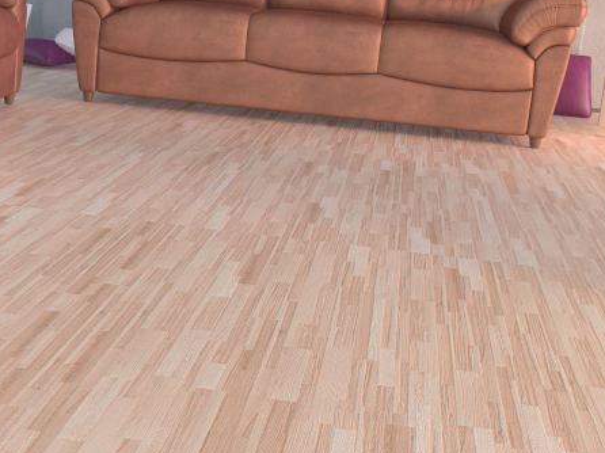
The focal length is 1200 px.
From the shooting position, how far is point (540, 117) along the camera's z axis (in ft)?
16.5

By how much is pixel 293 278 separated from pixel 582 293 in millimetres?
672

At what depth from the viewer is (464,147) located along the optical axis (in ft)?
16.2

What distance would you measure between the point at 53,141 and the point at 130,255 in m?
1.52

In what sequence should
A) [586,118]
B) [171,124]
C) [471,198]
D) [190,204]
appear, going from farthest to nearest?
[586,118], [171,124], [471,198], [190,204]

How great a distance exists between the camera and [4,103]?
16.2 ft

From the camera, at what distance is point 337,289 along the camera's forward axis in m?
2.62

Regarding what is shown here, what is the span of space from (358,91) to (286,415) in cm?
332

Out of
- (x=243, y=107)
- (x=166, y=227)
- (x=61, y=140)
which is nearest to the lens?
(x=166, y=227)

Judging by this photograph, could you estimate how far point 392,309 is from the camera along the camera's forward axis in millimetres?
2514

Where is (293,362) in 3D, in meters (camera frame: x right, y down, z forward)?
(-0.02, 0.24, 2.13)

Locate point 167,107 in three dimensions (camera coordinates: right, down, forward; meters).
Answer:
(-0.59, -0.52, 5.27)

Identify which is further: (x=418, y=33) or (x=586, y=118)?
(x=586, y=118)

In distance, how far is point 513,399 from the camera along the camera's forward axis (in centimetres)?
206

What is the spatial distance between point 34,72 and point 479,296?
3987 mm

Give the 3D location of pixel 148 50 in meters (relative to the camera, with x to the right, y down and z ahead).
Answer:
(-0.66, -0.75, 5.10)

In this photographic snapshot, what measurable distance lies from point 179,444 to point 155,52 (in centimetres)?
356

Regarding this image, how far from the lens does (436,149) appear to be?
4782 millimetres

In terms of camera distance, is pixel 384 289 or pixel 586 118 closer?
pixel 384 289

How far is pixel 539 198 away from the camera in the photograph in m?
3.94

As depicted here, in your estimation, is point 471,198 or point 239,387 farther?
point 471,198

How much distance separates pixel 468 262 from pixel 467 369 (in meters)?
0.83

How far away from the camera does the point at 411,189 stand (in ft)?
12.8
